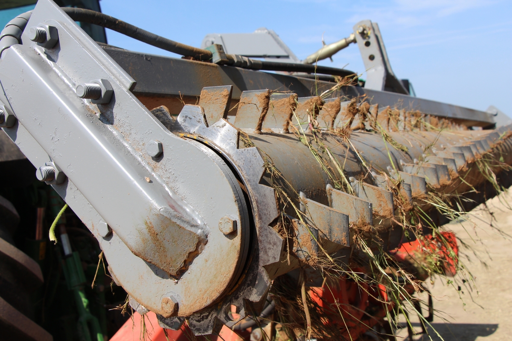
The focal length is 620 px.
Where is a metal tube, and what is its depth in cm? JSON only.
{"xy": [330, 50], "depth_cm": 233.4}
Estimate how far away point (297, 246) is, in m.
0.823
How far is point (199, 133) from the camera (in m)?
0.856
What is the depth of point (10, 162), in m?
1.379
